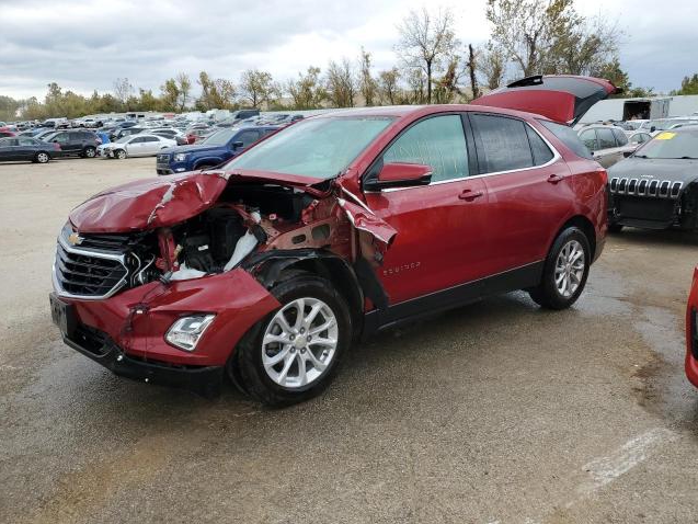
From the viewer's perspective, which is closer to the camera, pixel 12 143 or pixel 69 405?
pixel 69 405

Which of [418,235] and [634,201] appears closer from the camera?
[418,235]

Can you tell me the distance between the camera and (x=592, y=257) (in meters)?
5.61

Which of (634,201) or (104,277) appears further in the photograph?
(634,201)

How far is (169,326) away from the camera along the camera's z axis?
10.2 ft

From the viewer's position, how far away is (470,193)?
4348 mm

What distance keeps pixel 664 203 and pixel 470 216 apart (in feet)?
16.8

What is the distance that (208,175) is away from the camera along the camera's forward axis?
3482mm

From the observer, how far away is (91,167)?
85.6 feet

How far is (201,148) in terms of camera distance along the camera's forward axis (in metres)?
16.3

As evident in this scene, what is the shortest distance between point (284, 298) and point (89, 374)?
1777 mm

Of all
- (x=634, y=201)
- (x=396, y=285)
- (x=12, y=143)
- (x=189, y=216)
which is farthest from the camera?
(x=12, y=143)

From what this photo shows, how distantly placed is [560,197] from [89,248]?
3712mm

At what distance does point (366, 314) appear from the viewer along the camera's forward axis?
3.87 m

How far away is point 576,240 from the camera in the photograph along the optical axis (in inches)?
212

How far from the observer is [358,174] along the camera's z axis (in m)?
3.76

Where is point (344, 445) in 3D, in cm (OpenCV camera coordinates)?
(-2, 98, 320)

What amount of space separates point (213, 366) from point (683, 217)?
7172 mm

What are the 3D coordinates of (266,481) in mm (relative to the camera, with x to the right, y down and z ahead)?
(-399, 1067, 2900)

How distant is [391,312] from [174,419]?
1522mm

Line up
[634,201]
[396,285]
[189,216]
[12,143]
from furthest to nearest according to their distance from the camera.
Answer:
[12,143], [634,201], [396,285], [189,216]

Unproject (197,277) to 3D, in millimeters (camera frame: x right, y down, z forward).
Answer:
(-822, 86, 3247)

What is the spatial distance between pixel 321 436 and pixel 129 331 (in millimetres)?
1174
